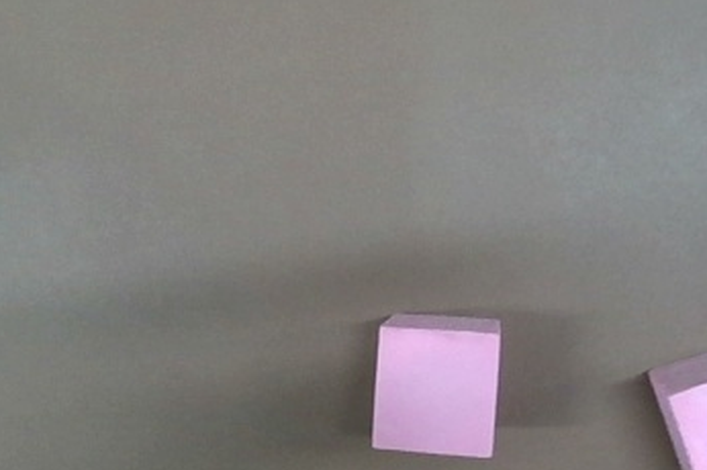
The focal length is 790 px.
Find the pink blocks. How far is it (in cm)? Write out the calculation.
Location: (438, 385)
Edge pixels: (374, 381), (497, 389)
Apparent size = √((497 - 374)² + (389 - 381)²) = 123 px
Physical size ≈ 6.0 cm
Distance = focal length · physical size / apparent size = 790 · 6.0 / 123 = 38.5 cm
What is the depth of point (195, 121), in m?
0.463
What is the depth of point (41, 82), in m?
0.475
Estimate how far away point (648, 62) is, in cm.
42.7
